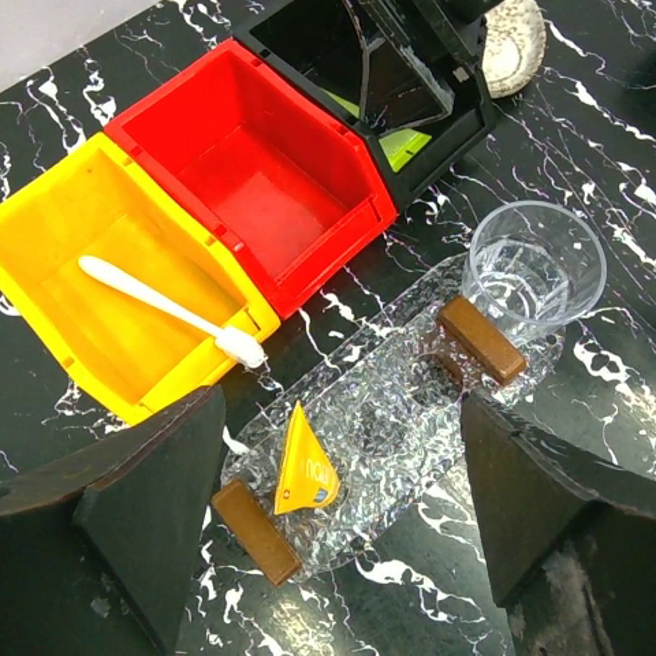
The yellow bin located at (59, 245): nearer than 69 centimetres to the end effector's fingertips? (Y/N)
Y.
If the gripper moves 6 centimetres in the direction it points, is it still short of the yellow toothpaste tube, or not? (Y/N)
N.
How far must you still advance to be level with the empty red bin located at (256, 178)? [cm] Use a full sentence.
Projected onto the approach axis, the distance from the fingertips to the empty red bin located at (256, 178) comes to 30.8 centimetres.
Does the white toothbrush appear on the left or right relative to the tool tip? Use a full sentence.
Horizontally, the white toothbrush is offset from the gripper to the left.
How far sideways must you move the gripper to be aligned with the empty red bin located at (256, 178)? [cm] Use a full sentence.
Taken left-right from the claw, the empty red bin located at (256, 178) is located 7.6 centimetres left.
